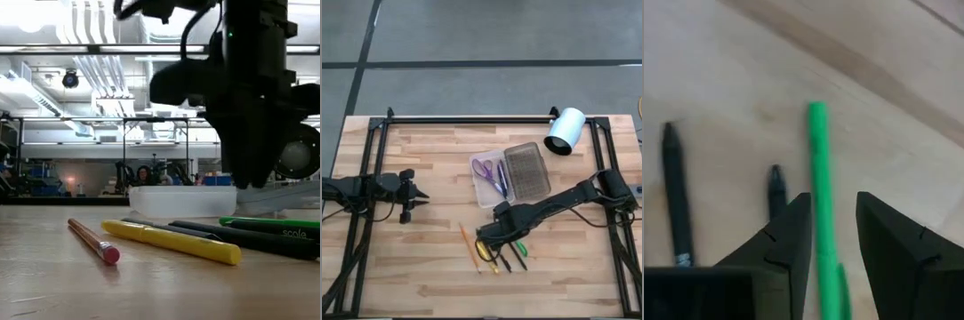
how far is the green pen seen at (819,169) in front of gripper along the direction its pointing 3.6 centimeters ahead.
Q: lateral offset of the green pen seen at (819,169) from the end effector's fingertips. 0.7 centimeters left or so.
In the gripper's frame of reference, is the green pen seen at (819,169) up or down from the jaws' axis, and how much? Roughly 0.1 centimeters up.
